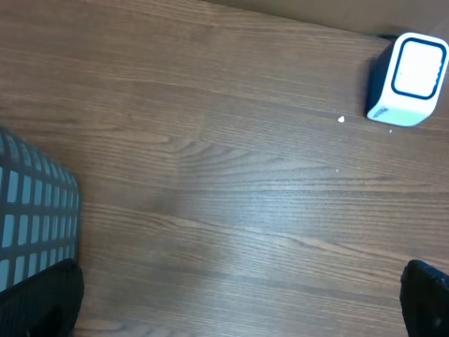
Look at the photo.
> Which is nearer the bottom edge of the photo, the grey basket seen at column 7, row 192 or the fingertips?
the fingertips
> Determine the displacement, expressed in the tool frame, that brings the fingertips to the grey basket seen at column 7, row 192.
left 183 mm; down 50 mm; forward 137 mm
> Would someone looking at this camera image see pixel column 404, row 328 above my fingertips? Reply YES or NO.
NO
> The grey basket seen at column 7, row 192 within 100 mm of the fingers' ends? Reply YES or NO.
NO
